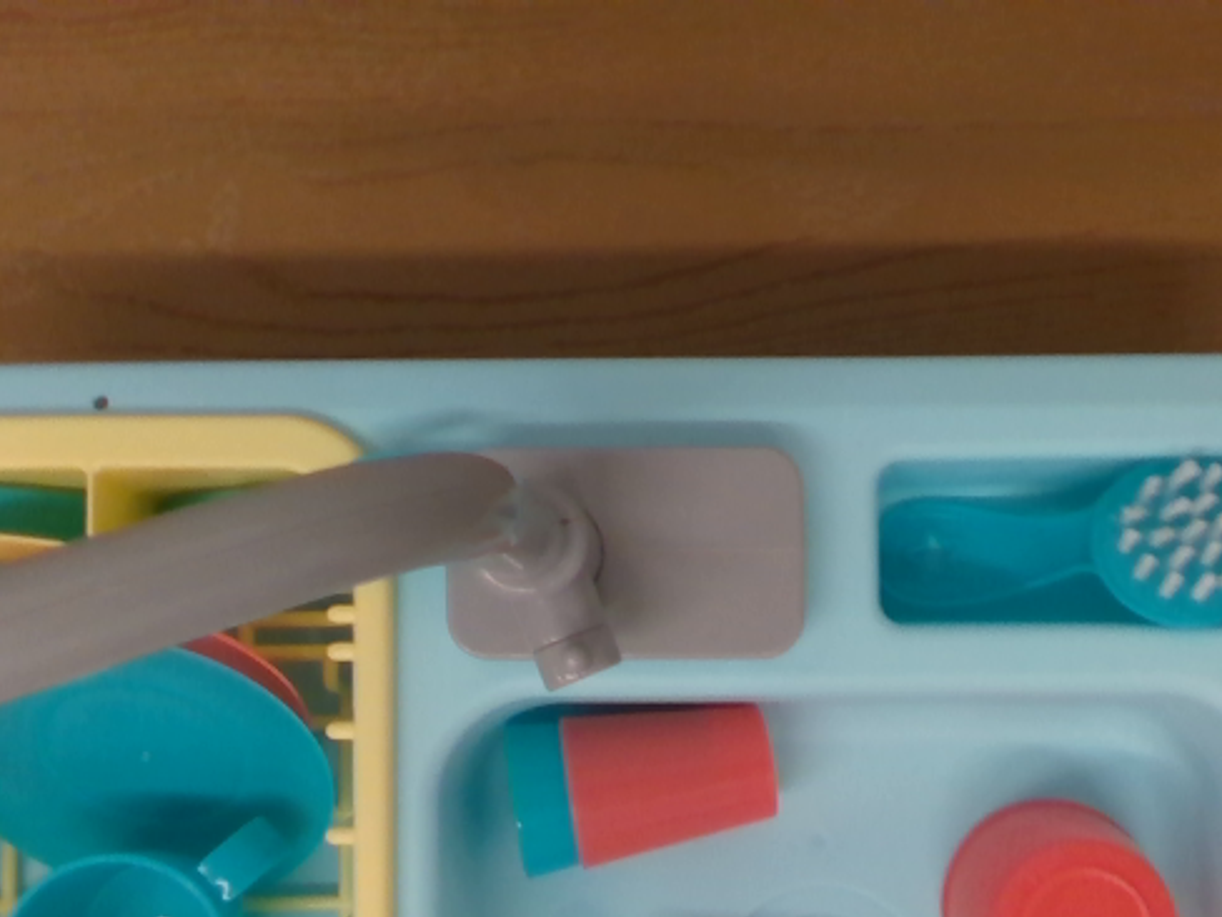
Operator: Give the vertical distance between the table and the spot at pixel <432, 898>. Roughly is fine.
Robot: It's 10 centimeters up.
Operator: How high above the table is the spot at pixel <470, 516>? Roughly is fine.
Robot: It's 24 centimeters up.
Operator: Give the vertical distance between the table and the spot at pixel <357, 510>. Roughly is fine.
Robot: It's 26 centimeters up.
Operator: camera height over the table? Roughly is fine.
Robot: It's 47 centimeters up.
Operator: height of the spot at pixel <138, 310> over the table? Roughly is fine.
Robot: It's 0 centimeters up.
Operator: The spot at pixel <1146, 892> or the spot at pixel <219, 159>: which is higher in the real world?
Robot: It's the spot at pixel <1146, 892>.
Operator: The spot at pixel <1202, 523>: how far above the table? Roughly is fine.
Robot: Its height is 11 centimeters.
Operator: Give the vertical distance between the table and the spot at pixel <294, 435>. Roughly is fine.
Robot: It's 11 centimeters up.
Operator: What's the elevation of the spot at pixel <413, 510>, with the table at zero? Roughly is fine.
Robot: Its height is 25 centimeters.
